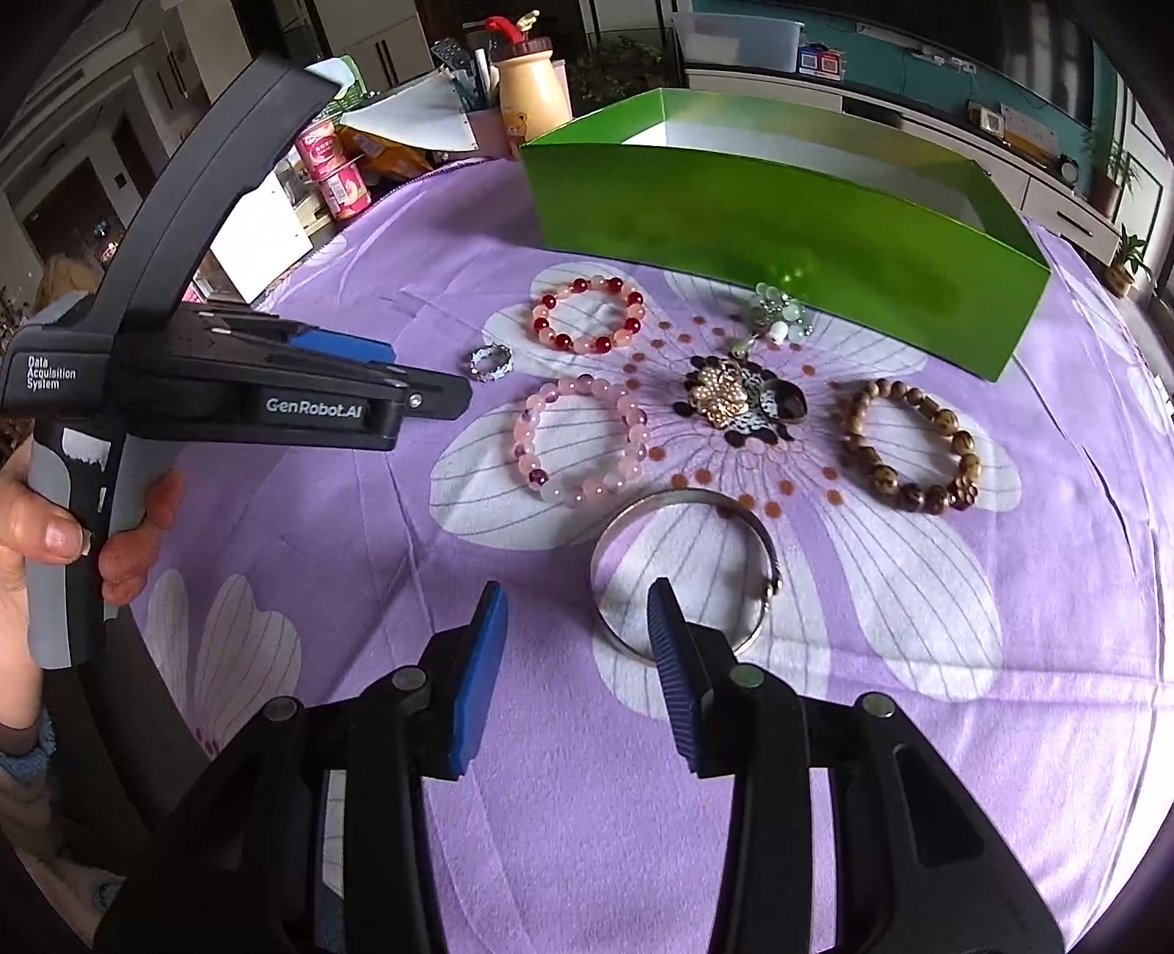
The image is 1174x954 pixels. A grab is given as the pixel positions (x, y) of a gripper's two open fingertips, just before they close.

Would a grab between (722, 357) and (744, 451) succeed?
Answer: Yes

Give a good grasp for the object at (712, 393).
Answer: [[712, 362], [732, 445]]

